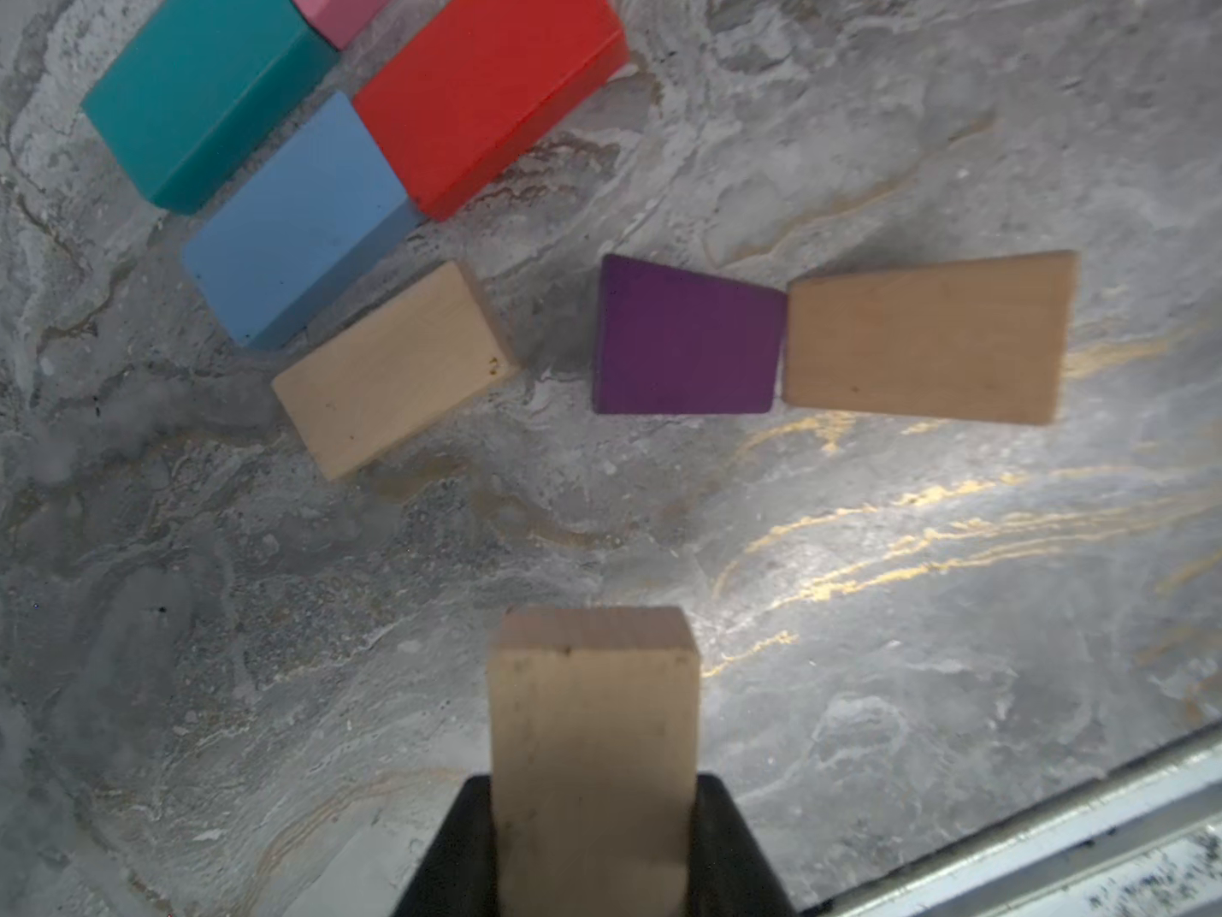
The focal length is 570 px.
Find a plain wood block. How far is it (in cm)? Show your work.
Pixel: (595, 675)
Edges: (493, 814), (691, 810)
Size in pixels = sqrt((691 - 493)^2 + (814 - 810)^2) = 198 px
Physical size: about 2.8 cm
Distance = focal length * physical size / size in pixels = 570 * 2.8 / 198 = 8.1 cm
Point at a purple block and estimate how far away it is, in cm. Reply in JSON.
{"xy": [692, 329], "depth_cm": 12.5}
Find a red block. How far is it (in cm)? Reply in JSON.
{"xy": [492, 73], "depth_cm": 13.0}
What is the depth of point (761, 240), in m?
0.142
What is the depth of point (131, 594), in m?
0.189
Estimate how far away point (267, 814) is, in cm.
19.7
